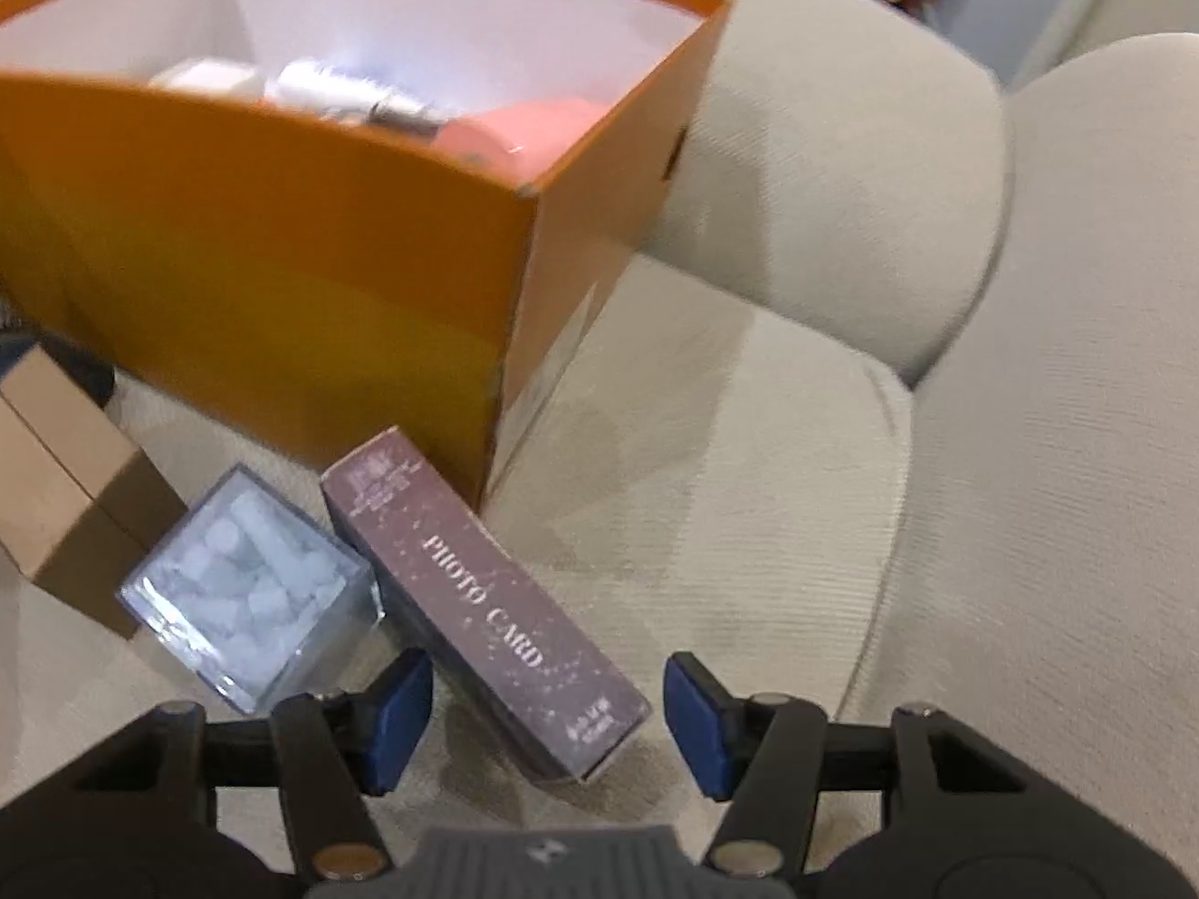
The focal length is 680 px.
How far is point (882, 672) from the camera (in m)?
0.214
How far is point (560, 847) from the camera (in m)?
0.059
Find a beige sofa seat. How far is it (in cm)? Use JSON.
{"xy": [1014, 575], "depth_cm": 18.0}
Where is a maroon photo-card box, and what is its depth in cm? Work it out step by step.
Location: (489, 611)
Edge pixels: (338, 463), (608, 757)
Apparent span = √((608 - 338)² + (757 - 463)²) = 399 px
Actual span ≈ 8.1 cm
Distance = focal length · actual span / apparent span = 680 · 8.1 / 399 = 13.8 cm
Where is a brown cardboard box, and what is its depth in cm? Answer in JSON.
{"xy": [54, 475], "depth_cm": 12.0}
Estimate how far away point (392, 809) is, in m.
0.161
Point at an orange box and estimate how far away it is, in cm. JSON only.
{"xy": [272, 258], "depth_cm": 12.1}
